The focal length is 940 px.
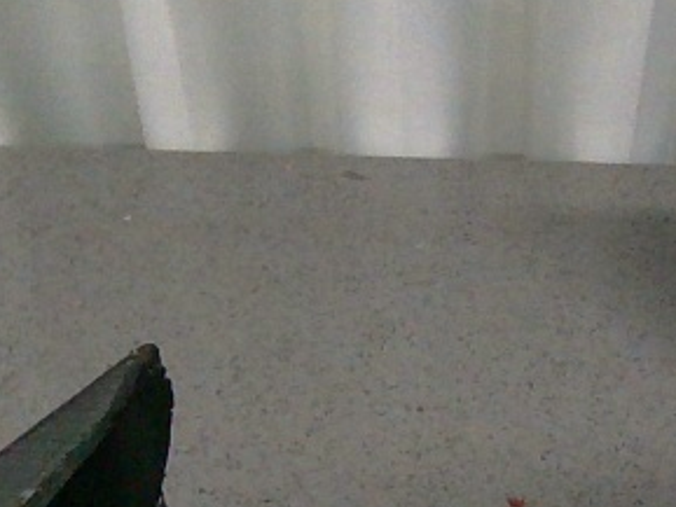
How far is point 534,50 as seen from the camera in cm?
59.7

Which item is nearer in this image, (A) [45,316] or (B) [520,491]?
(B) [520,491]

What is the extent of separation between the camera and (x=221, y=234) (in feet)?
1.873

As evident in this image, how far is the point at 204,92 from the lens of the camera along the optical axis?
62.9cm

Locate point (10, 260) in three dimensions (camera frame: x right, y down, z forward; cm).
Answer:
(-18.2, 0.3, 55.6)

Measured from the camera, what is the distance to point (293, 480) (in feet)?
1.356

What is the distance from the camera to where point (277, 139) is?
66.7 centimetres

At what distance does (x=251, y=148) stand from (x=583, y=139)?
23.1 centimetres

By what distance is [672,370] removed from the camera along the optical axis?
454mm

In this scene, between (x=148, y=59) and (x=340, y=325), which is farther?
(x=148, y=59)

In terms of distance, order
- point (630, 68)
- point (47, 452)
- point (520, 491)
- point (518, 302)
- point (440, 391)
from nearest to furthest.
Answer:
point (47, 452), point (520, 491), point (440, 391), point (518, 302), point (630, 68)

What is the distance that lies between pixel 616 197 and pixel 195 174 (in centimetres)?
27.6

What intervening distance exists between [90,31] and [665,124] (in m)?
0.393

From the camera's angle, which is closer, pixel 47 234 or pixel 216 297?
pixel 216 297

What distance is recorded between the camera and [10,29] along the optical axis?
24.95 inches

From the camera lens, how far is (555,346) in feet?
1.551

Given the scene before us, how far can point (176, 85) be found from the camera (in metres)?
0.621

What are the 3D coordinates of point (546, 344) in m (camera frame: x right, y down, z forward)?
(0.107, 0.047, 0.475)

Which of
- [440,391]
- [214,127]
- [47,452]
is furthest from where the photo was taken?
[214,127]

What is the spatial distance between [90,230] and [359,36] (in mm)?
202

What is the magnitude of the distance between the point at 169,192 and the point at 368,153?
0.441 feet

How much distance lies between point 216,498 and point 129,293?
157 mm

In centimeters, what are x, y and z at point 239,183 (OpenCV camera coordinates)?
(-6.2, -4.6, 62.0)
